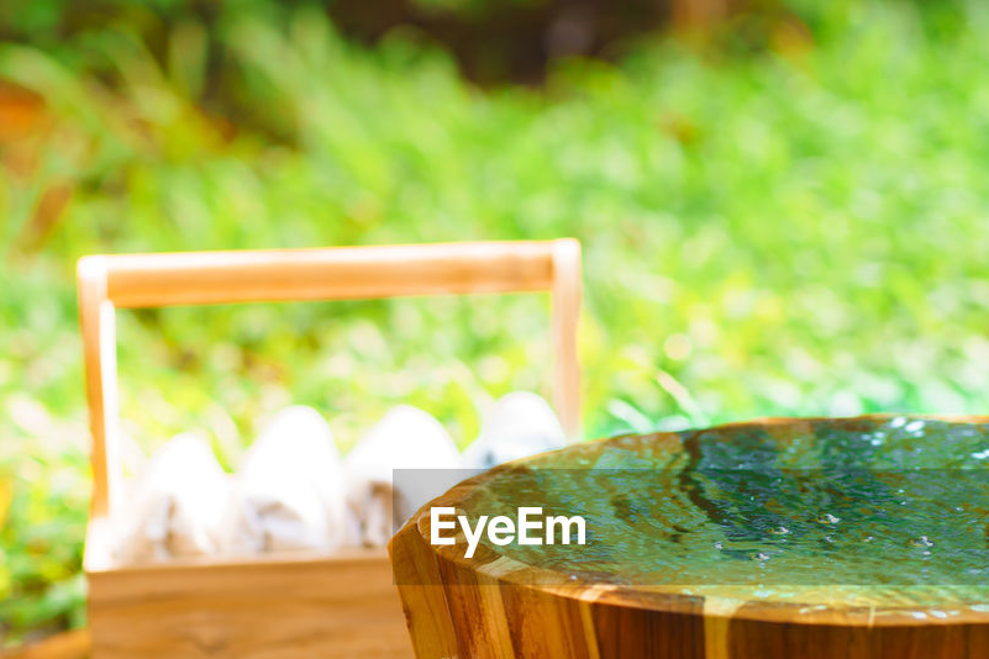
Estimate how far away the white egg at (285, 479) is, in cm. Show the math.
Edges: (293, 405), (293, 551)
Actual size ~ 7.0 cm
Size in pixels = 551 - 405 = 146 px
Focal length ~ 4070 px
Distance = focal length * actual size / size in pixels = 4070 * 7.0 / 146 = 195.1 cm
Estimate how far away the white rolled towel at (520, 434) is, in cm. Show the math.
Edges: (462, 454), (561, 426)
Actual size ~ 5.0 cm
Size in pixels = sqrt((561 - 462)**2 + (454 - 426)**2) = 103 px
Distance = focal length * actual size / size in pixels = 4070 * 5.0 / 103 = 197.6 cm
